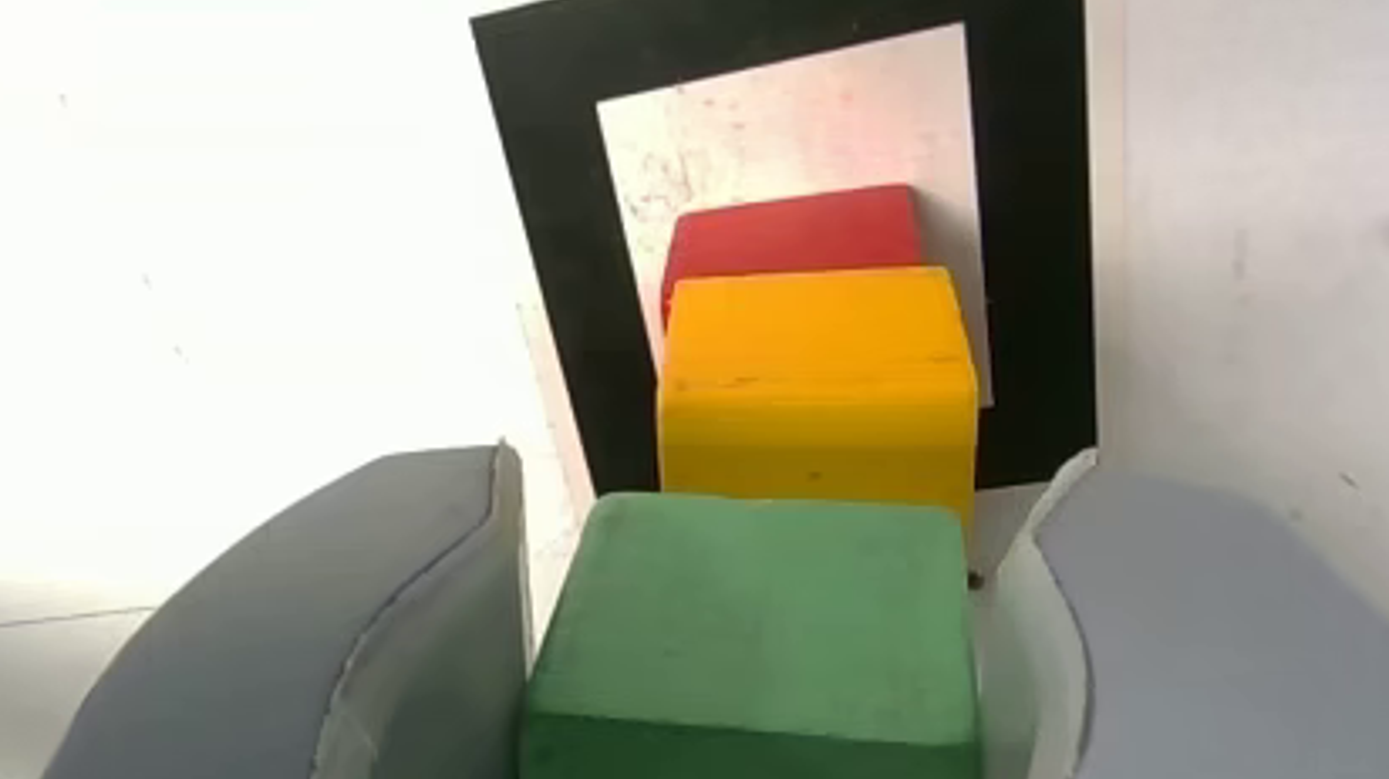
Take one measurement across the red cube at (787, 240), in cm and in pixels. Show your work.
Actual size ≈ 4.3 cm
Endpoints: (665, 264), (923, 215)
Apparent size = √((923 - 665)² + (264 - 215)²) = 263 px
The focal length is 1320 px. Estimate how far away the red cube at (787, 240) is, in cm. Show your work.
Depth = focal length · actual size / apparent size = 1320 · 4.3 / 263 = 21.6 cm
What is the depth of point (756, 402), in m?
0.17
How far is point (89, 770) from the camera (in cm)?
8.4
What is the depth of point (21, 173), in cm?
25.4
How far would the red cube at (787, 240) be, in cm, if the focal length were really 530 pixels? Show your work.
Depth = focal length · actual size / apparent size = 530 · 4.3 / 263 = 8.7 cm
